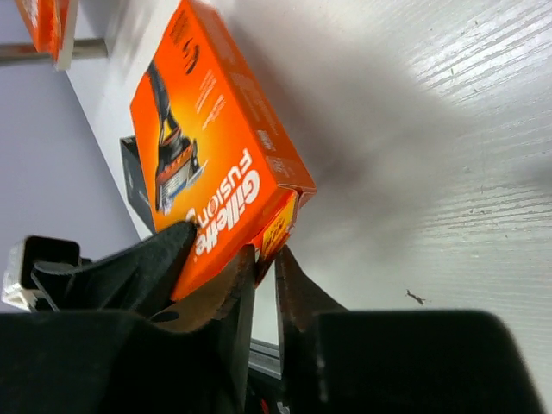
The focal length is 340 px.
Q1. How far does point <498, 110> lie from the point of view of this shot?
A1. 14.9 cm

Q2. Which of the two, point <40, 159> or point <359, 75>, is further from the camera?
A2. point <40, 159>

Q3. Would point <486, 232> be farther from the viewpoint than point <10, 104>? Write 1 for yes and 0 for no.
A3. 0

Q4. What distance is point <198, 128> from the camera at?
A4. 18.2 cm

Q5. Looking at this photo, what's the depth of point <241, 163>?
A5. 15.2 cm

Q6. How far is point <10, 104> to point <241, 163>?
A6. 67.3 cm

